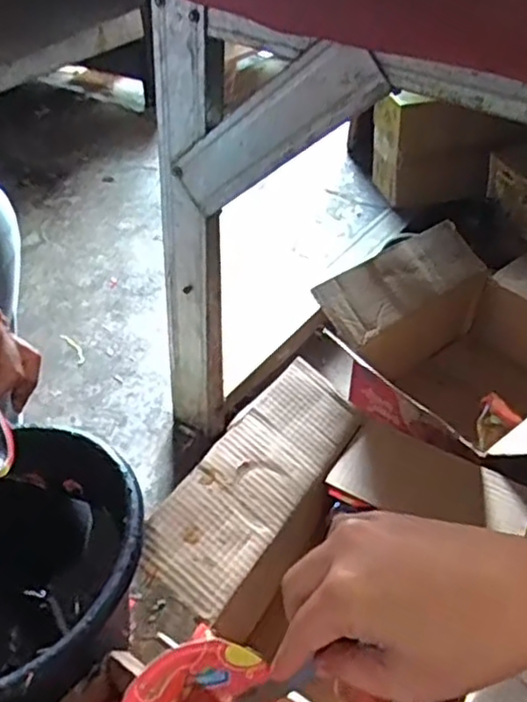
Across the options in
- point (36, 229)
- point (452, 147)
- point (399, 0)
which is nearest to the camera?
point (399, 0)

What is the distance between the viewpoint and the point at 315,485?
807 millimetres

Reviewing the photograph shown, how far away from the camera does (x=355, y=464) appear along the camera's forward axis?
0.83 meters

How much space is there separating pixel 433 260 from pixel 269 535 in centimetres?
55.1

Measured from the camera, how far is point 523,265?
1.10 m

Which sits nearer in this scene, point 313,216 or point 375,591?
point 375,591

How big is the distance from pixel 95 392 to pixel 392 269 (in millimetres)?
516

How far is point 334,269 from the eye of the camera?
1353 millimetres

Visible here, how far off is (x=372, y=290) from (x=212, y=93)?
450 millimetres

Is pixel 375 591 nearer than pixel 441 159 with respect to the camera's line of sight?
Yes

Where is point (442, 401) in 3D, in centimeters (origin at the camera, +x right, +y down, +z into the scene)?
(30.1, 8.5, 111.4)

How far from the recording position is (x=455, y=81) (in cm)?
51.4

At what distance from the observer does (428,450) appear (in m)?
0.85

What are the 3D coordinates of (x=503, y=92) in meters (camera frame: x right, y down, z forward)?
(0.187, -0.202, 0.494)

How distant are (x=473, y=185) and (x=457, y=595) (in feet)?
3.93

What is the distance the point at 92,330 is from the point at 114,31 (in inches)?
34.74

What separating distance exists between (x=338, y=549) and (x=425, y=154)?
3.836 feet

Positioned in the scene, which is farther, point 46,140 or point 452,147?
point 46,140

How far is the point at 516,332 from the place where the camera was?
110.6 centimetres

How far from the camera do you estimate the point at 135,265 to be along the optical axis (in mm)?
1360

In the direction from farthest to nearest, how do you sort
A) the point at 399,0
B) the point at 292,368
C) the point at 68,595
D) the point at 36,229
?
the point at 36,229
the point at 292,368
the point at 68,595
the point at 399,0

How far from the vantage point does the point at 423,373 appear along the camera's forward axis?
110.3 cm

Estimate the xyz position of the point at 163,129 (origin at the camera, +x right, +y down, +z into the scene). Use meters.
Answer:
(-0.113, -0.251, 0.748)
